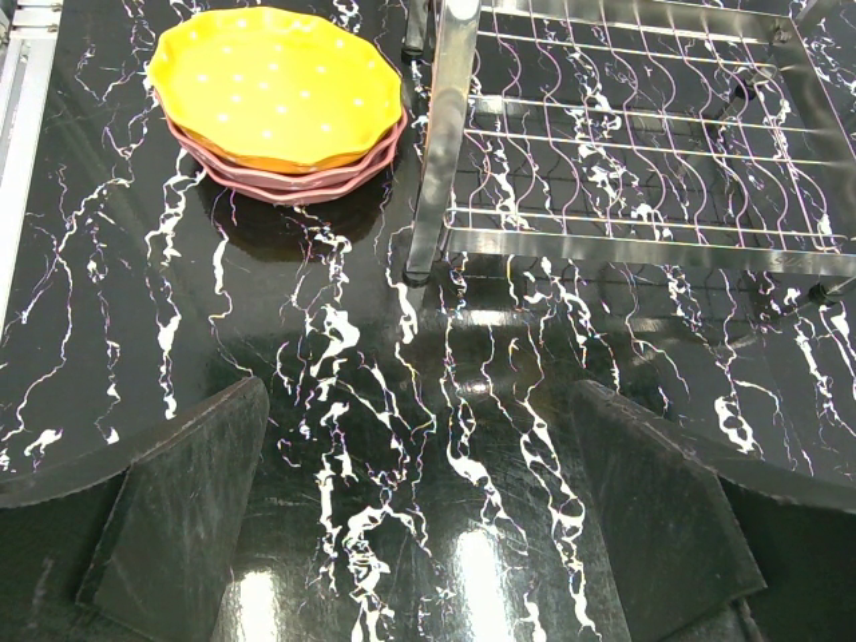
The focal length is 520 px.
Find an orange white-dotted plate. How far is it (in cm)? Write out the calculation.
Location: (274, 87)
Opposite edges: (149, 66), (400, 114)
Apparent size = sqrt((400 - 149)**2 + (114 - 66)**2) = 256 px
True size ~ 19.3 cm
Distance = focal length * true size / apparent size = 520 * 19.3 / 256 = 39.2 cm
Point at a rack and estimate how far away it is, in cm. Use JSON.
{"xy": [607, 130], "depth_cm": 52.6}
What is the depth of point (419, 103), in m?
0.508
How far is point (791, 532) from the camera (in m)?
0.062
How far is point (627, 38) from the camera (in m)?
0.588
